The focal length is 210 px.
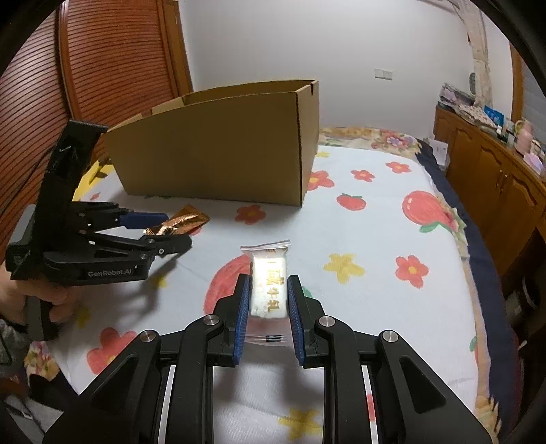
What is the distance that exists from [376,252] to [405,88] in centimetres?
210.2

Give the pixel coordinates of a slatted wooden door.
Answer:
(113, 68)

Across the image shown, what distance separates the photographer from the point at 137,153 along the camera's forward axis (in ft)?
0.775

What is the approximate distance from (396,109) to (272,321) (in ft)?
7.209

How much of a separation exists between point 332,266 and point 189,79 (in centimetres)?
244.2

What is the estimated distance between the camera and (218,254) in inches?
7.49

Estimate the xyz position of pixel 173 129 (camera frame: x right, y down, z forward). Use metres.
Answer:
(-0.104, -0.106, 0.196)

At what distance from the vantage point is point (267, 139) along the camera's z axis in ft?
0.601

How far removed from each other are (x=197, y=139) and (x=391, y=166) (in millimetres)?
283

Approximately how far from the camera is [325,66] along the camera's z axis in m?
1.444

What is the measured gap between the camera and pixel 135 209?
10.65 inches

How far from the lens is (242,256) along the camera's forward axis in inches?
7.30

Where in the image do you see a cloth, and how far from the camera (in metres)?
(369,239), 0.183 metres

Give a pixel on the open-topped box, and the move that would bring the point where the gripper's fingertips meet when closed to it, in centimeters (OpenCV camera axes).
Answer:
[218,153], offset (-5.3, -11.3, 7.9)

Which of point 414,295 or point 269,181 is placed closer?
point 414,295

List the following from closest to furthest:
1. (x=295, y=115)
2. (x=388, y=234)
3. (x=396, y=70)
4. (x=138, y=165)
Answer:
(x=295, y=115) → (x=388, y=234) → (x=138, y=165) → (x=396, y=70)

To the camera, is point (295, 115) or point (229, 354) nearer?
point (229, 354)

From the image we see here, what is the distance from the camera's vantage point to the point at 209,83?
181.5cm

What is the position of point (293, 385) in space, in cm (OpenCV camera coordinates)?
(1.6, 9.8, 10.1)

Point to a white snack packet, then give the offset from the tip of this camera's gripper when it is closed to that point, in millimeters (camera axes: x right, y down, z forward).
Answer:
(269,269), offset (0, -12, -12)

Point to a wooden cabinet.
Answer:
(494,170)

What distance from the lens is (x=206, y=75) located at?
1.756 m
